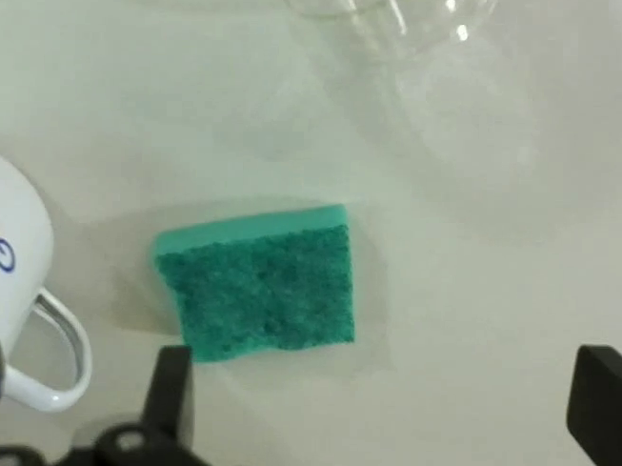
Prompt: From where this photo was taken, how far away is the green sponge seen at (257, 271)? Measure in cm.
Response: I'd say 29.6 centimetres.

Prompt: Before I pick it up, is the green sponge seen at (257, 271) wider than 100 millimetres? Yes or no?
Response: no

